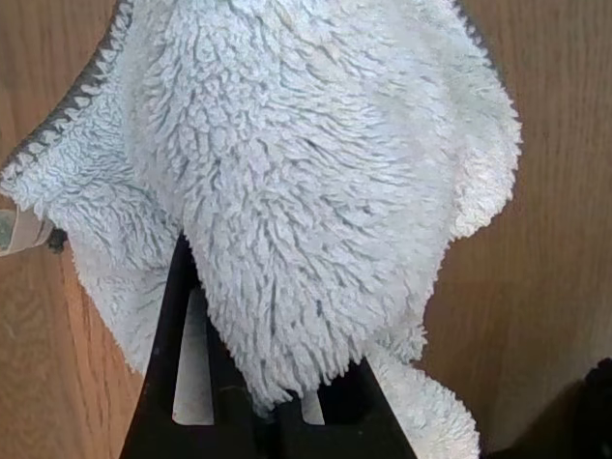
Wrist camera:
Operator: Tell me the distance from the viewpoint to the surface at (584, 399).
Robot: 544 millimetres
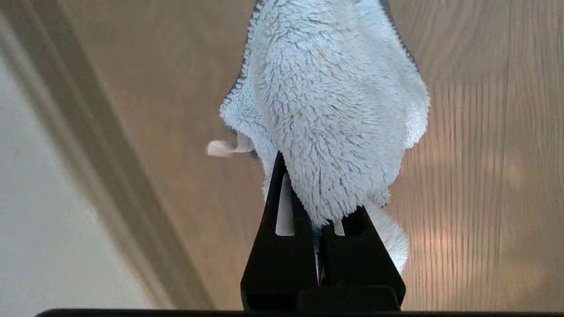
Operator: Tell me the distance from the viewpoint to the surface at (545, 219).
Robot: 270 millimetres
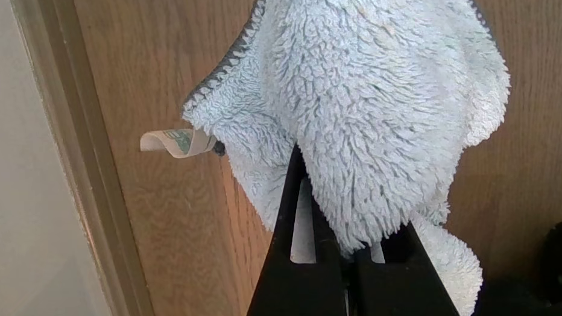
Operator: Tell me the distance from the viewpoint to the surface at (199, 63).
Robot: 447 millimetres
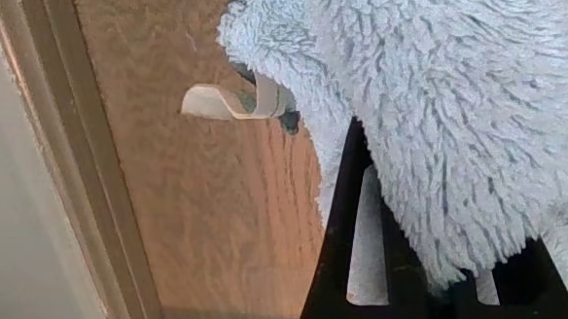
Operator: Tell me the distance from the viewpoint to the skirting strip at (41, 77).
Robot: 483 millimetres
